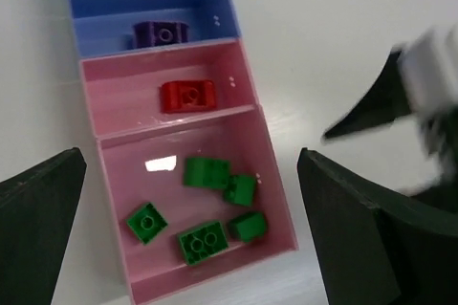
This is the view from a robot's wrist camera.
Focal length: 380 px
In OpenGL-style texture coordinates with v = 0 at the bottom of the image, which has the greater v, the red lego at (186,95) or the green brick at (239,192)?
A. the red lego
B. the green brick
A
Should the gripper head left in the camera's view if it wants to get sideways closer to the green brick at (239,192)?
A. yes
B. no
B
